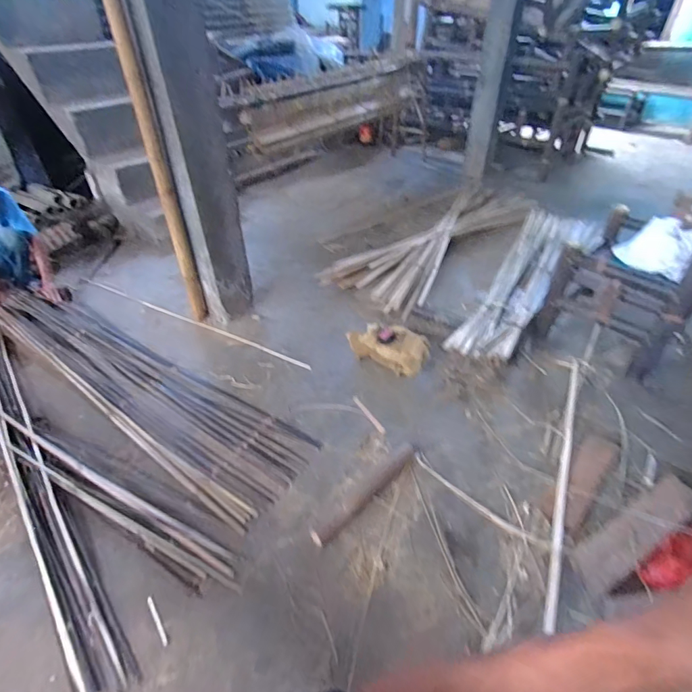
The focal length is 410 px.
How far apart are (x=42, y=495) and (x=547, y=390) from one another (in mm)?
1930

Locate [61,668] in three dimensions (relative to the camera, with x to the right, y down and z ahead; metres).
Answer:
(-0.726, 0.823, 1.049)

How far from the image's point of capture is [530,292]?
7.072 feet

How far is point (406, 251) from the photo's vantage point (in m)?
2.40

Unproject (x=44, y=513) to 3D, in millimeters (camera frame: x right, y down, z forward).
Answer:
(-982, 548, 1342)

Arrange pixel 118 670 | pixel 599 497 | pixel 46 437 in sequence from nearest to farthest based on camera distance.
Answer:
1. pixel 118 670
2. pixel 599 497
3. pixel 46 437

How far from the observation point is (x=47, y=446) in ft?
4.94

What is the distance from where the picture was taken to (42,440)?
1518 millimetres

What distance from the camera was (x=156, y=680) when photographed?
104.4cm

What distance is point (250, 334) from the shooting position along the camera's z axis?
6.568 feet

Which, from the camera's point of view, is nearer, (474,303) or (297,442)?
(297,442)

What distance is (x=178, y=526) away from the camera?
1341 mm

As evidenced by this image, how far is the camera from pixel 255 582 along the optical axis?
1.21 metres

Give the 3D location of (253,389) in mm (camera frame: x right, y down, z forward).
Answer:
(-398, 187, 1763)

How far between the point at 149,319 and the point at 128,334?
0.14m

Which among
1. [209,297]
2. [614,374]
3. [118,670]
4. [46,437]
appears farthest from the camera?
[209,297]

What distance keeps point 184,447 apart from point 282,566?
0.60 metres

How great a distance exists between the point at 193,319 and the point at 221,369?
17.06 inches

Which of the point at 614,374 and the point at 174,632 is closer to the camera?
the point at 174,632

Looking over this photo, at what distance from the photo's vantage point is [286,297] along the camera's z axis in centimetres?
231.8

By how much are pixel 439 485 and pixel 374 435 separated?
301 millimetres

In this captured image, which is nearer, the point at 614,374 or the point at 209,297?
the point at 614,374

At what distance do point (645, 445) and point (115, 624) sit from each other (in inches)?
69.83
